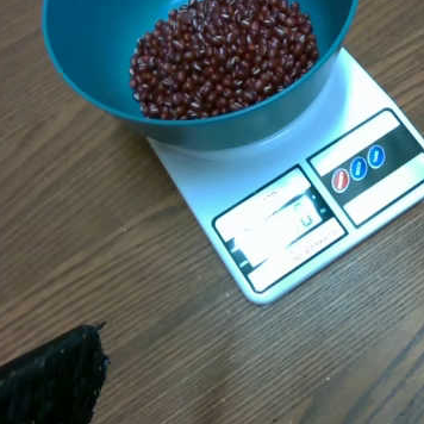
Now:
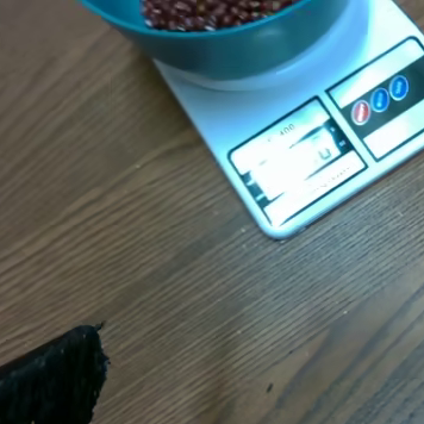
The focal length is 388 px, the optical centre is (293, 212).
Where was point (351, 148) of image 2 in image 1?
[332, 215]
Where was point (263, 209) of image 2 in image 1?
[247, 275]
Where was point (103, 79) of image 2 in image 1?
[91, 143]
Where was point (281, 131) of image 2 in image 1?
[264, 198]
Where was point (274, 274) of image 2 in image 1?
[258, 340]
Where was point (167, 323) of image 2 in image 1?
[149, 392]
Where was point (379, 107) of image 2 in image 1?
[357, 175]
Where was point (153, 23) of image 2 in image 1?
[140, 96]
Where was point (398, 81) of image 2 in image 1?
[375, 150]
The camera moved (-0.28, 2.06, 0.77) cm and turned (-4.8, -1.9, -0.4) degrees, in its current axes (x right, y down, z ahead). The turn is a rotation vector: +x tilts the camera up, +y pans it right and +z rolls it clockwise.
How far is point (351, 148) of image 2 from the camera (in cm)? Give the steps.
In image 1: (332, 215)
Lens distortion: small
With the camera's turn undone = (332, 215) rotated by (4.8, 1.9, 0.4) degrees = (345, 183)
Shift in y = 183 - 148 = 35 px
Pixels from centre = 183 - 212 = -29 px
Depth = (focal length × move down - pixels from centre × move ahead) / shift = (388 × 2.06 - (-29) × 0.77) / 35 = (799.28 - (-22.33)) / 35 = 821.61 / 35 = 23.5 cm
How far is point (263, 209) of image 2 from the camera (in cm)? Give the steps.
In image 1: (247, 275)
Lens distortion: small
With the camera's turn undone = (247, 275) rotated by (4.8, 1.9, 0.4) degrees = (260, 242)
Shift in y = 242 - 209 = 33 px
Pixels from centre = 242 - 212 = 30 px
Depth = (focal length × move down - pixels from centre × move ahead) / shift = (388 × 2.06 - 30 × 0.77) / 33 = (799.28 - 23.1) / 33 = 776.18 / 33 = 23.5 cm
